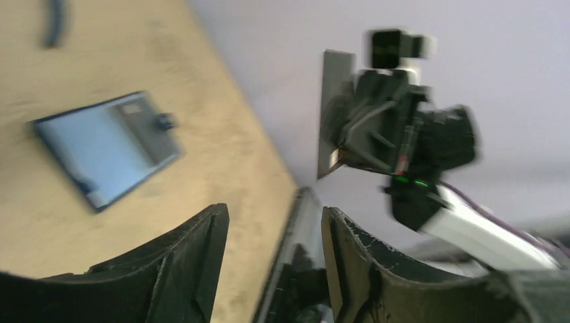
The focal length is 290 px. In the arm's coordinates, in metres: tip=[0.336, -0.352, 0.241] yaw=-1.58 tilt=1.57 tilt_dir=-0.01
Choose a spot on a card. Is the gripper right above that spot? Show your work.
Card: at (337, 101)
Going straight down, the gripper lands at: (62, 291)
Offset right in the picture ≈ 0.010 m
Offset up in the picture ≈ 0.074 m
Picture right, in the arm's axes = (cos(yaw), sin(yaw)) = (cos(-1.58), sin(-1.58)) = (-0.009, -1.000)
Picture up, in the arm's axes = (-sin(yaw), cos(yaw)) = (1.000, -0.009)
Move = offset right × picture right + offset up × picture up = 0.010 × (-0.009, -1.000) + 0.074 × (1.000, -0.009) = (0.074, -0.011) m
Target = tip + move = (0.336, -0.352) + (0.074, -0.011) = (0.410, -0.363) m
Distance to move = √(0.074² + (-0.011)²) = 0.075 m
Lined up (within 0.02 m)? 0.075 ≥ 0.02, so no
